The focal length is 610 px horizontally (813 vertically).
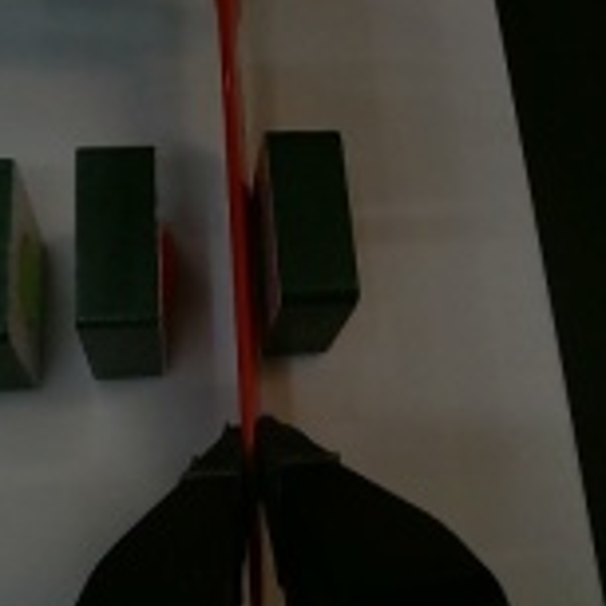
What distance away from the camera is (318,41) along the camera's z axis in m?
0.21

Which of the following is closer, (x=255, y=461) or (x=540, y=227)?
(x=255, y=461)

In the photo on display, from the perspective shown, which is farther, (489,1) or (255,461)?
(489,1)

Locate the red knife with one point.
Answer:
[227, 85]

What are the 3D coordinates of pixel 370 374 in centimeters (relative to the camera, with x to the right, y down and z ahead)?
(1.9, 1.6, 18.1)

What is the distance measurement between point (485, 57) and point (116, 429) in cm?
15.6

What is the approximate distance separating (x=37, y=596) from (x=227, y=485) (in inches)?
2.96

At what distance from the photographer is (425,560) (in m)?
0.08

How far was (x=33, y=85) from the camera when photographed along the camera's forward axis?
0.629ft

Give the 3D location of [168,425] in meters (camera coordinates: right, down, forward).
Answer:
(-0.038, 0.026, 0.166)

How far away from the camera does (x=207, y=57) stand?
0.20 m

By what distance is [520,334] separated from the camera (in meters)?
0.19

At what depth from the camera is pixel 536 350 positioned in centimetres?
19.1

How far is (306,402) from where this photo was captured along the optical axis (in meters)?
0.17

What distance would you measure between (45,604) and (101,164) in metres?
0.09

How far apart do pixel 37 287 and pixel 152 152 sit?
0.05 meters

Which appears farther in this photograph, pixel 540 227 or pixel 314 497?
pixel 540 227

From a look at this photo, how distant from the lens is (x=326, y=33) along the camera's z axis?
0.705ft
